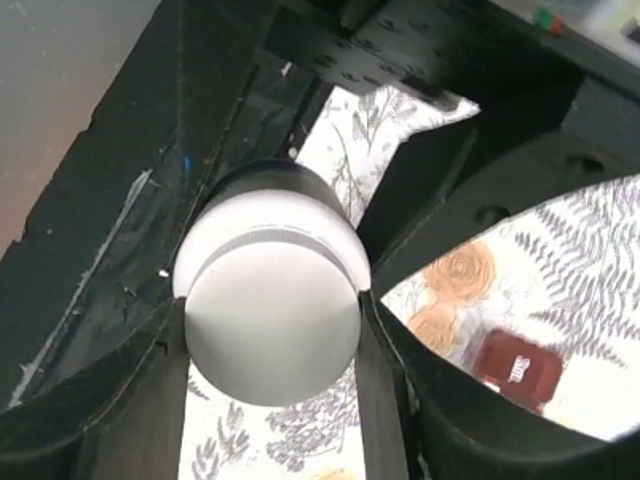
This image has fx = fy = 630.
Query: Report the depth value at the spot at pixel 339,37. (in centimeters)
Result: That's 16.4 centimeters.
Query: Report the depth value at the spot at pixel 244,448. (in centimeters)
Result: That's 33.9 centimeters.
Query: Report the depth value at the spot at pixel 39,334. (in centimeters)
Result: That's 35.8 centimeters.
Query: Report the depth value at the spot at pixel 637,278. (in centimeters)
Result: That's 35.4 centimeters.
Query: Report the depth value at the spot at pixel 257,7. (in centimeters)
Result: That's 11.8 centimeters.
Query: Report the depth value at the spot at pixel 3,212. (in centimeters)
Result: That's 37.9 centimeters.
